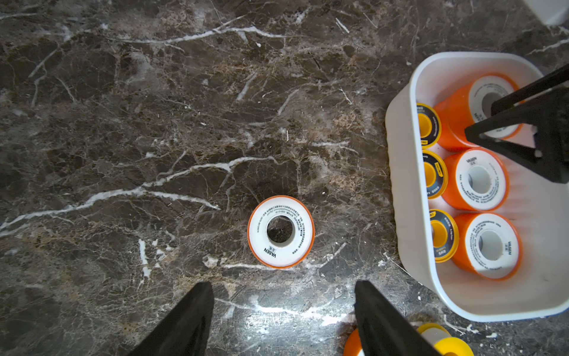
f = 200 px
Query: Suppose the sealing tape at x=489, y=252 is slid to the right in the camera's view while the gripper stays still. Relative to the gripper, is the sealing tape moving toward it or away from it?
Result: away from it
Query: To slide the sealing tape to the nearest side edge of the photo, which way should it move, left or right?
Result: right
